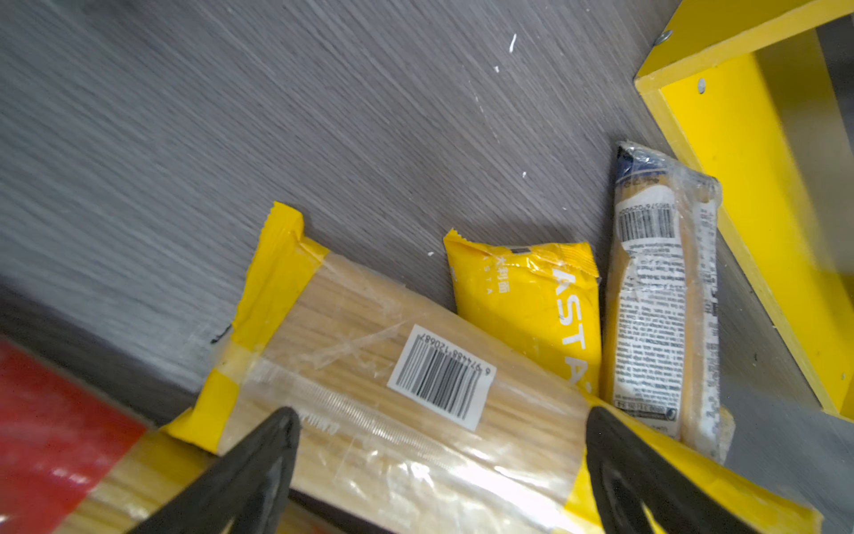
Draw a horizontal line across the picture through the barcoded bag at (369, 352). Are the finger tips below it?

Yes.

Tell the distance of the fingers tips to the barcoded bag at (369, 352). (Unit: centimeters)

Distance from the claw tips to the barcoded bag at (369, 352) is estimated at 3.8 centimeters.

